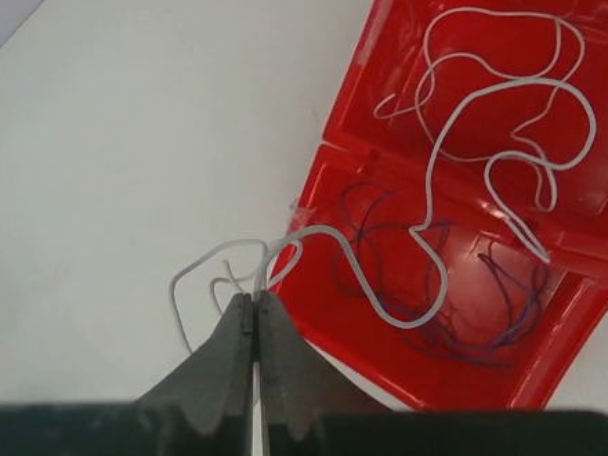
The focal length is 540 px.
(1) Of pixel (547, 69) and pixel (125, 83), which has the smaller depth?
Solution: Closer: pixel (547, 69)
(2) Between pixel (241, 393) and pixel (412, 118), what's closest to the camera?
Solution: The nearer one is pixel (241, 393).
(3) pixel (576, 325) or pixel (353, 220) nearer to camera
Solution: It's pixel (576, 325).
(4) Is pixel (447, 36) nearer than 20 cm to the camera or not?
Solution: No
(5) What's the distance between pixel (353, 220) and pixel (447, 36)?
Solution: My estimate is 13.5 cm.
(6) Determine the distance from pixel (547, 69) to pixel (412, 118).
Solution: approx 8.4 cm
